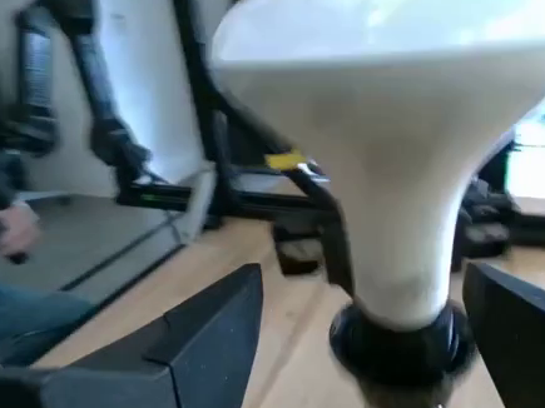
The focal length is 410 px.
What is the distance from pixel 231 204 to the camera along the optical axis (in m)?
0.75

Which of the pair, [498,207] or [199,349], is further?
[498,207]

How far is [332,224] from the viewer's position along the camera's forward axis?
294 mm

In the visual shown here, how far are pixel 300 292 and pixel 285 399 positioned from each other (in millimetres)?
163

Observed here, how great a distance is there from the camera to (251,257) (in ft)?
2.03

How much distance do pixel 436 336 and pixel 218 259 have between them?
49.7cm

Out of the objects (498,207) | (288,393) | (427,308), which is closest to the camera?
(427,308)

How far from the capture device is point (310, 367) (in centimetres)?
40.4

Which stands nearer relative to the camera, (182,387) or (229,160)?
(182,387)

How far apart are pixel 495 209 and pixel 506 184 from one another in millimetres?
585

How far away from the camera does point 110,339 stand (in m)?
0.50

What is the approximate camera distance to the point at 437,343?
0.515 ft

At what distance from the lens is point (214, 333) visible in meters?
0.07

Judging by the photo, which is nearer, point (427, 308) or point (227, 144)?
point (427, 308)

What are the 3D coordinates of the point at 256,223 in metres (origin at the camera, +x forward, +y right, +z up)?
(0.725, -0.026, -0.034)

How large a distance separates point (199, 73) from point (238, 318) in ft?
2.06

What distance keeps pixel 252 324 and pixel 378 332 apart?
0.274ft

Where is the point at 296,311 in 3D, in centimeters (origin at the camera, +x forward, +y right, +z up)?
(48.8, 3.0, -12.9)

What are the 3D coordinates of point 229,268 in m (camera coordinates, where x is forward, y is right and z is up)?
(0.603, -0.059, -0.094)

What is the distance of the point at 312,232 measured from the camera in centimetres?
29.9

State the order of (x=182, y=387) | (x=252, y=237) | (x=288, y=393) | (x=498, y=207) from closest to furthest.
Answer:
(x=182, y=387), (x=498, y=207), (x=288, y=393), (x=252, y=237)

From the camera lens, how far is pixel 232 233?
2.307ft

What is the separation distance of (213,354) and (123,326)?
489 millimetres
